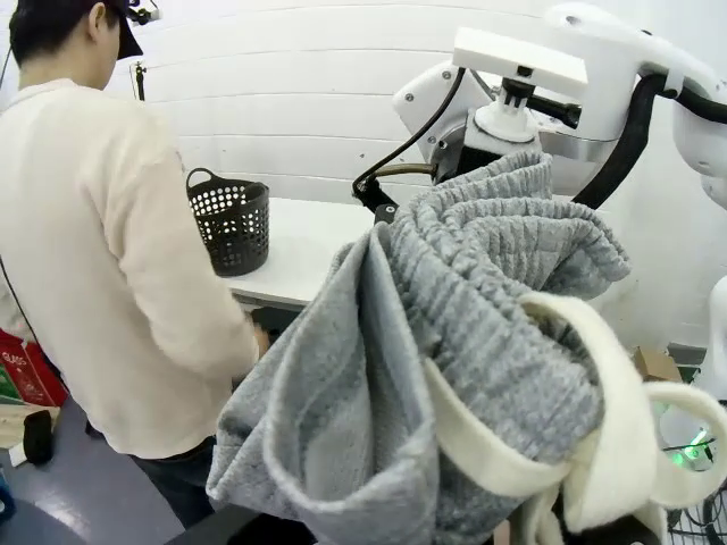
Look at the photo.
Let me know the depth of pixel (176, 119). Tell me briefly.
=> 5.8 ft or so.
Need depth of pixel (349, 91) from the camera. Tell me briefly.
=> About 5.1 ft.
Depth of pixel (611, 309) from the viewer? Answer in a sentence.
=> The camera is 5.6 ft from pixel (611, 309).
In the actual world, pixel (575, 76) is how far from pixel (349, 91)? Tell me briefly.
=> Around 5.0 ft, point to point.
